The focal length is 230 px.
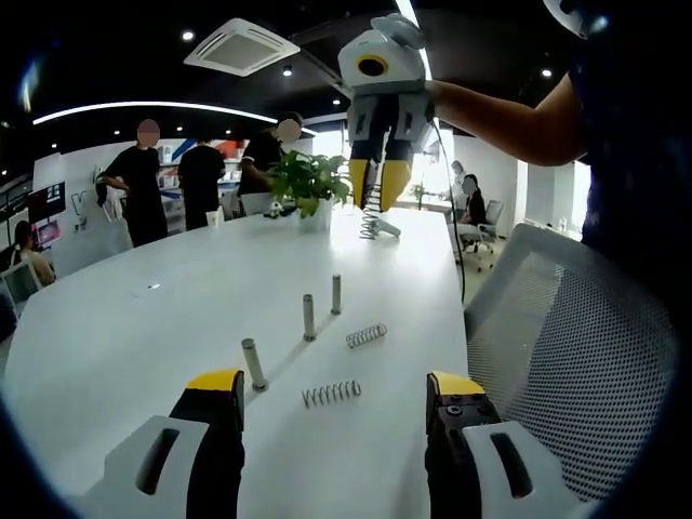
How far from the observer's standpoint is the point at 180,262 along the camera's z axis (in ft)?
1.795

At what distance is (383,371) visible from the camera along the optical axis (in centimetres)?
22.1

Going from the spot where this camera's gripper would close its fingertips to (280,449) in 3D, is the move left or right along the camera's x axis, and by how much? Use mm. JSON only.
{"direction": "left", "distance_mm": 52}

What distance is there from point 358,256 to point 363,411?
0.452 meters

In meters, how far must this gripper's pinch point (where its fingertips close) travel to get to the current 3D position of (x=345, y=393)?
0.099

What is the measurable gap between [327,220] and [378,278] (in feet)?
1.685

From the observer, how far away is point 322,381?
0.209m

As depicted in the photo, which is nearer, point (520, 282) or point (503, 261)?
point (520, 282)

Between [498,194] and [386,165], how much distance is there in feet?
17.068

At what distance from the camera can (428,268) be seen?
51.2 cm

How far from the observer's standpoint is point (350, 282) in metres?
0.437

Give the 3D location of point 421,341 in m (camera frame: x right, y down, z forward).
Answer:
(0.100, 0.092, 0.268)

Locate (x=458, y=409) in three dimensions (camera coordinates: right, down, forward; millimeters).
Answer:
(47, 56, 70)

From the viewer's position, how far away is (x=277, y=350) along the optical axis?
24.9cm

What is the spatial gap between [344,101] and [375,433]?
208.38 inches

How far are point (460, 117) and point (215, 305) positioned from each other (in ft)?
1.545

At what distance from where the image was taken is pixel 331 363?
0.233m

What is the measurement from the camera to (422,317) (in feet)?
1.046

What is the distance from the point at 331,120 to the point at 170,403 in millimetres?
5989

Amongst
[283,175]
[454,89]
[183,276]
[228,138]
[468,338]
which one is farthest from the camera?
[228,138]

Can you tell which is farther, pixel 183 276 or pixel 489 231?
pixel 489 231

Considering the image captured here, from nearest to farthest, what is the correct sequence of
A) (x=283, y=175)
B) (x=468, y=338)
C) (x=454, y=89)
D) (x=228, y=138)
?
(x=454, y=89) < (x=468, y=338) < (x=283, y=175) < (x=228, y=138)

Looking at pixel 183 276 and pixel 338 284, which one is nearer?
pixel 338 284

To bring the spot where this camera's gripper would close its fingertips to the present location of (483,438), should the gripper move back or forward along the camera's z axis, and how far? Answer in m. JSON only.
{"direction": "back", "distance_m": 0.068}

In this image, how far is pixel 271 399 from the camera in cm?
18.1

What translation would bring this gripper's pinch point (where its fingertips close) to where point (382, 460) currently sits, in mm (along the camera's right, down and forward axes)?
(27, 86, 10)

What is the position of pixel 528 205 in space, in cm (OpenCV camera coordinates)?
(349.3, -117.6, 312.7)
